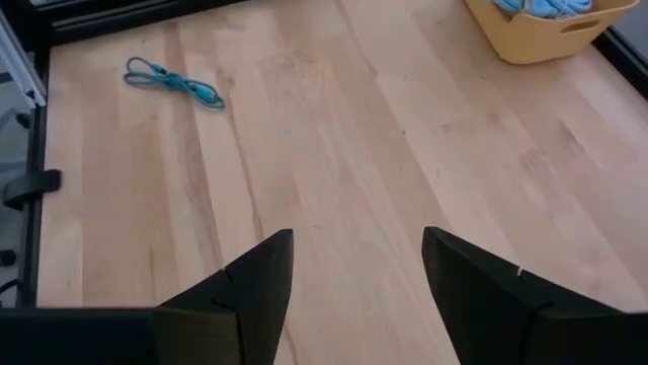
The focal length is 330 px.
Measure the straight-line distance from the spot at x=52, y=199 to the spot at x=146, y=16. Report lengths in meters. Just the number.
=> 0.290
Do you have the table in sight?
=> Yes
